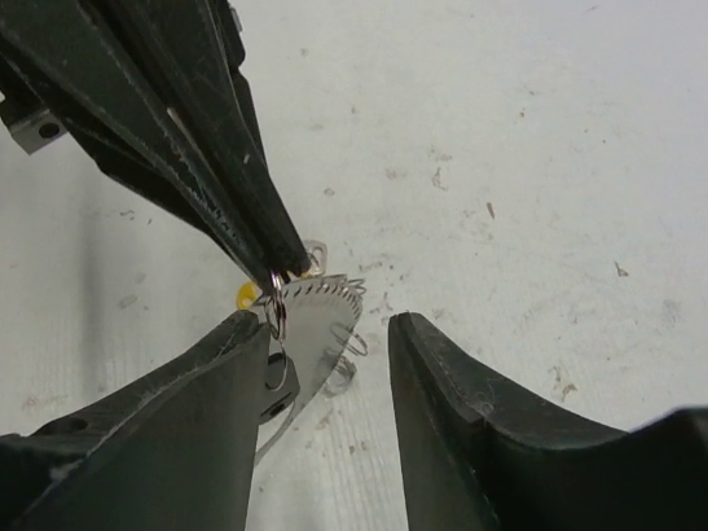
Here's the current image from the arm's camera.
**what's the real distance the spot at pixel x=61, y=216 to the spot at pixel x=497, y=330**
27.9 centimetres

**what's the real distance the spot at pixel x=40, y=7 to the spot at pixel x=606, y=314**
33.9 centimetres

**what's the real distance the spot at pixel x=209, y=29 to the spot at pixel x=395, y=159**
27.9 centimetres

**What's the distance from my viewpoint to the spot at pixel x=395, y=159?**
39.7 centimetres

